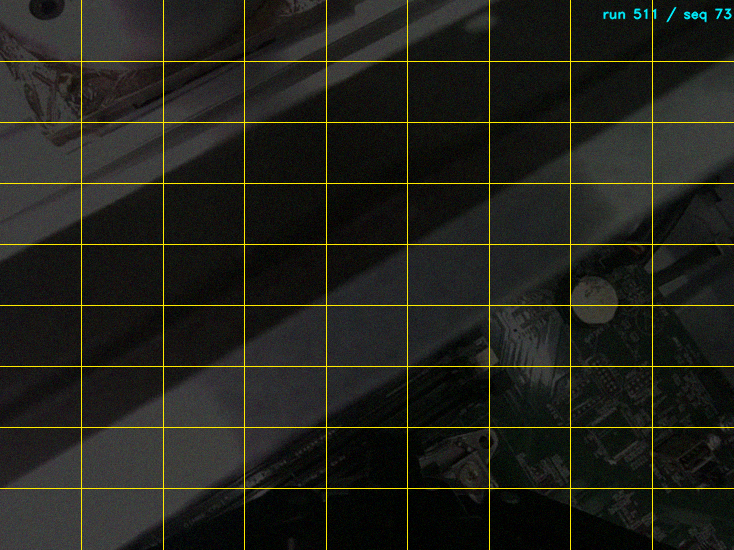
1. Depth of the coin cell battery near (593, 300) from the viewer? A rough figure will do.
18 centimeters
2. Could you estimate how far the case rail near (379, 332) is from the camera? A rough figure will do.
3 centimeters
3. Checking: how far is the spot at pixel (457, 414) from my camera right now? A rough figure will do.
18 centimeters
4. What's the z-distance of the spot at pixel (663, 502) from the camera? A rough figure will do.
18 centimeters
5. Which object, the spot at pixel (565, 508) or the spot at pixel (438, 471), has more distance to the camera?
the spot at pixel (438, 471)
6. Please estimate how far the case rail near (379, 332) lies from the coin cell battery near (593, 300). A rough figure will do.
18 centimeters
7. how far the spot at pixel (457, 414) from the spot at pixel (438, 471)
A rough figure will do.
2 centimeters
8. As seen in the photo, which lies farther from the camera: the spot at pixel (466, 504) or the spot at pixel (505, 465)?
the spot at pixel (505, 465)
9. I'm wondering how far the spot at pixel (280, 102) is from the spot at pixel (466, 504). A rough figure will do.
19 centimeters
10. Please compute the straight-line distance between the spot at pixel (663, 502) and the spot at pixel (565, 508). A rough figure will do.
11 centimeters
